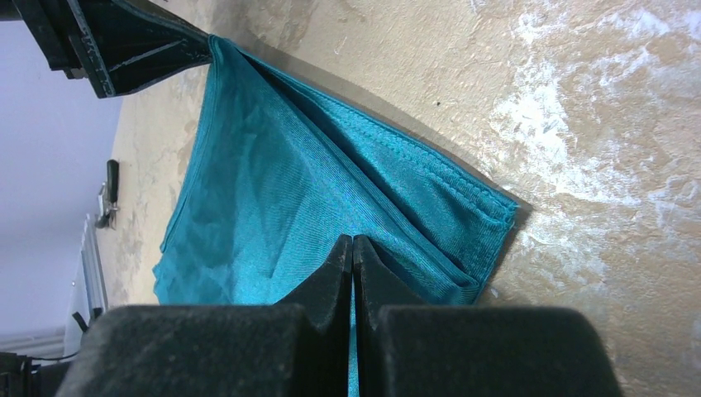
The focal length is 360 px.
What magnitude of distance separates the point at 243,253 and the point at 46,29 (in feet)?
0.522

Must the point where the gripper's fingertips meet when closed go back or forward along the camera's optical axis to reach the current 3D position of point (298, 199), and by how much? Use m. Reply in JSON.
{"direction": "forward", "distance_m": 0.039}

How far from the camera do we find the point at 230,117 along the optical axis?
24.6 centimetres

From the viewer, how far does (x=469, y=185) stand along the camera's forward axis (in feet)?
0.392

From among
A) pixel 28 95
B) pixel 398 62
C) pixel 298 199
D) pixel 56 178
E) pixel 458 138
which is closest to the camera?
pixel 458 138

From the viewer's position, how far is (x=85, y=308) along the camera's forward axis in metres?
0.586

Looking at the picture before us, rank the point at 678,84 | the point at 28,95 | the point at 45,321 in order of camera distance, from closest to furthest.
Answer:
the point at 678,84 → the point at 28,95 → the point at 45,321

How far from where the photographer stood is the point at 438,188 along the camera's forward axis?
0.420ft

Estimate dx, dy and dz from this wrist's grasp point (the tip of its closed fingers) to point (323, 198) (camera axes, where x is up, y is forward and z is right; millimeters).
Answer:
(18, 23, -15)

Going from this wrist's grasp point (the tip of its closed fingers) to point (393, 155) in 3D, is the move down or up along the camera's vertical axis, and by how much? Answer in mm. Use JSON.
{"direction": "up", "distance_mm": 34}

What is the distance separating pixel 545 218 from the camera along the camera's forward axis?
104 millimetres

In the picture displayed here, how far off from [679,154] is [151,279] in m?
0.410

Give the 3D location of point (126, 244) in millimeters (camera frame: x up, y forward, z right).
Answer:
(-50, 449, -292)

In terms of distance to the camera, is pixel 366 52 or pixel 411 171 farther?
pixel 366 52

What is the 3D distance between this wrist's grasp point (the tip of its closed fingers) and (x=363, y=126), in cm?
4.9

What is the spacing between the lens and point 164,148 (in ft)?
1.175

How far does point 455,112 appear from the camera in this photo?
0.127 meters

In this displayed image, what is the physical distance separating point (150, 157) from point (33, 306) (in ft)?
1.741

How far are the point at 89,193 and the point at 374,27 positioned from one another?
0.645 metres

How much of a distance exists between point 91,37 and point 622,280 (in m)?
0.255

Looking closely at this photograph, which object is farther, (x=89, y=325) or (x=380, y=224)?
(x=89, y=325)

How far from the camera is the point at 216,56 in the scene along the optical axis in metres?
0.245

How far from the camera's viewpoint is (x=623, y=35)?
0.093m

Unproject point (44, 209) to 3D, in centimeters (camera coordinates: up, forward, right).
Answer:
(-0.8, 57.9, -51.2)

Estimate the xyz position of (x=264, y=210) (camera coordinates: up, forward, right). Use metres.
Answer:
(-0.003, 0.214, -0.055)

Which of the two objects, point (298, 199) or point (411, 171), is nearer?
point (411, 171)

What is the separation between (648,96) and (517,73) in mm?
36
